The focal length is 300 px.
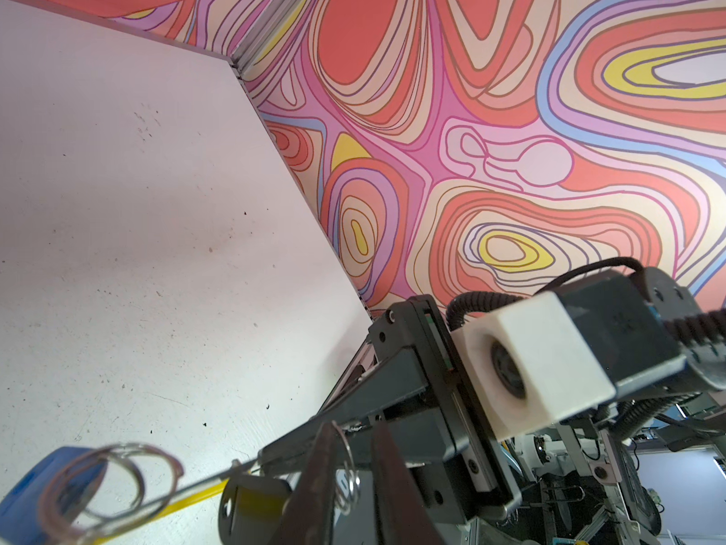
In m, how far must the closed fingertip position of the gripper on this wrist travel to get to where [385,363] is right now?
0.05

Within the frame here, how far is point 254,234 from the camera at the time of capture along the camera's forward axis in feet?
1.91

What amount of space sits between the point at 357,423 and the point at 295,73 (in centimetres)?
81.6

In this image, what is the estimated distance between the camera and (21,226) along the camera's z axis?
0.32 m

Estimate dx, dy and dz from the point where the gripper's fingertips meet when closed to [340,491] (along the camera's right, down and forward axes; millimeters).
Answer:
(-6, 41, 41)

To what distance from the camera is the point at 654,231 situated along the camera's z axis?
0.58 m

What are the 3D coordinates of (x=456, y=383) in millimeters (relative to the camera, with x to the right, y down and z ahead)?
(47, 52, 156)

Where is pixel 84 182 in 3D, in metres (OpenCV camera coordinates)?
(-0.360, -0.109, 0.379)

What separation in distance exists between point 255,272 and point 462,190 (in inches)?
18.47

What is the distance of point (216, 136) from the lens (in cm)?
59.5

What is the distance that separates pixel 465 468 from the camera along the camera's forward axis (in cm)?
15.4

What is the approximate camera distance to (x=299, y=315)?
59.8cm

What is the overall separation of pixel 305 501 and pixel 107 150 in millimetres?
538

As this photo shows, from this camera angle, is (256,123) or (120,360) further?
(256,123)

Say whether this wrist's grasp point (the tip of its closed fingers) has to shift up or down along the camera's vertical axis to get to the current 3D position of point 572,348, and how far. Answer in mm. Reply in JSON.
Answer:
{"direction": "up", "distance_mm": 30}

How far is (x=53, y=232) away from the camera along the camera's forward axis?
0.34 meters

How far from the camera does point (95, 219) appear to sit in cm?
37.5

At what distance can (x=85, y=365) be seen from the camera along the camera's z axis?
319 mm

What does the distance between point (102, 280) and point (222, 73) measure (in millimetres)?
544

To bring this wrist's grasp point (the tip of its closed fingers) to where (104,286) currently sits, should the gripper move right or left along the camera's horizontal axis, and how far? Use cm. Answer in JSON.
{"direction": "left", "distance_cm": 30.9}

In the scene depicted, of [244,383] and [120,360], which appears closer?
[120,360]

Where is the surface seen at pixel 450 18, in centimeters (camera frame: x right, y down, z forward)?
(16.8, -46.2, 59.0)

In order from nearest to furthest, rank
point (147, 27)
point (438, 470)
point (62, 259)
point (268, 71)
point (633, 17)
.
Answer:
point (438, 470) → point (62, 259) → point (633, 17) → point (147, 27) → point (268, 71)

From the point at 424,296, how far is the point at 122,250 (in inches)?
16.21

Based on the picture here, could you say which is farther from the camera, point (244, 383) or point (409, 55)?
point (409, 55)

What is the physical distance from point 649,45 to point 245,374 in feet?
2.66

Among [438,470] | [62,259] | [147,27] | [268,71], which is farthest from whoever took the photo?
[268,71]
